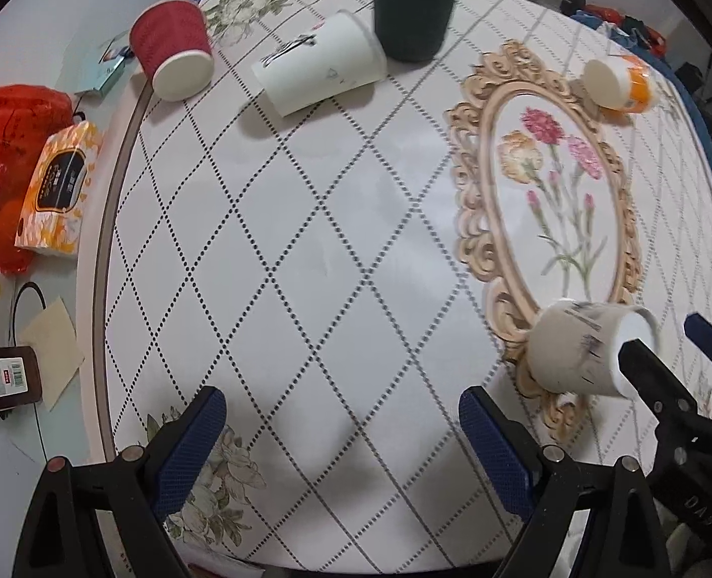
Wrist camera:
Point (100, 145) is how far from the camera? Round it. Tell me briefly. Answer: 0.22 meters, roughly.
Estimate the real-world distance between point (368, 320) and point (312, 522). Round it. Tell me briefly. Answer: It comes to 0.17 meters.
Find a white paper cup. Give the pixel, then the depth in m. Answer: (318, 69), 0.18 meters
